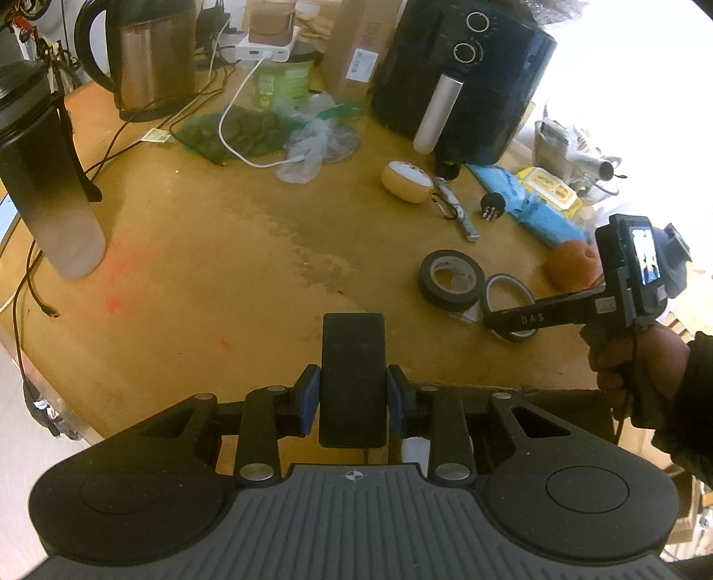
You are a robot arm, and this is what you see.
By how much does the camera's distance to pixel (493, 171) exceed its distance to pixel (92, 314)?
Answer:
25 cm
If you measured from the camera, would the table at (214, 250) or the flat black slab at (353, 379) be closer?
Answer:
the flat black slab
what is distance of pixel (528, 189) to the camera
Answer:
49 cm
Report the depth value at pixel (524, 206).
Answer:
46 cm
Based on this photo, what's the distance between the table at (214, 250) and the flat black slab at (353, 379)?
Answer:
25 cm
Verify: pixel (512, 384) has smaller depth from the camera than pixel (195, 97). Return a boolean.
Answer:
true
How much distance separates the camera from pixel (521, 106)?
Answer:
42 cm
